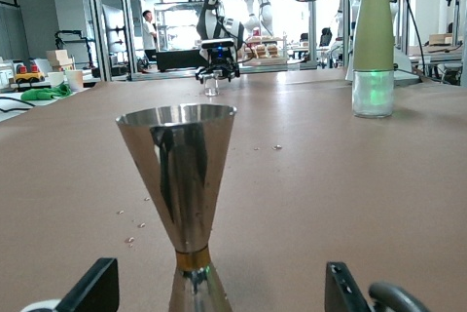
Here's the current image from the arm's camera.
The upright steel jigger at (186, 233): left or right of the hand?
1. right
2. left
2.
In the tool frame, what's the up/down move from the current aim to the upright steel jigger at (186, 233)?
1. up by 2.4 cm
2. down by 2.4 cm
1.
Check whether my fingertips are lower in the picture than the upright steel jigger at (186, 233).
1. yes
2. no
1.
